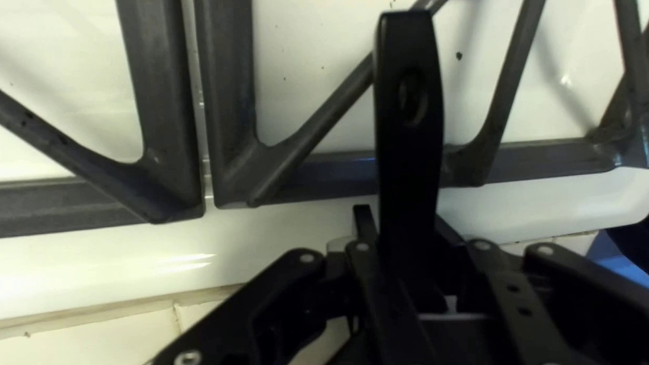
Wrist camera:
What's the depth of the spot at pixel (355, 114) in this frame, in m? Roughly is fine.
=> around 0.18 m
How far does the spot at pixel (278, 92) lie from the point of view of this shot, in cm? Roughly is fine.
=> around 18 cm
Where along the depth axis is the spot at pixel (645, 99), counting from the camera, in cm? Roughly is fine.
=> around 16 cm
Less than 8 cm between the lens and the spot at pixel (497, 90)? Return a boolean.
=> false
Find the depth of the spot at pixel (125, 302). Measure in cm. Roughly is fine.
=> around 18 cm
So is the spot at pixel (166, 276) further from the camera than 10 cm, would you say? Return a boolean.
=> true
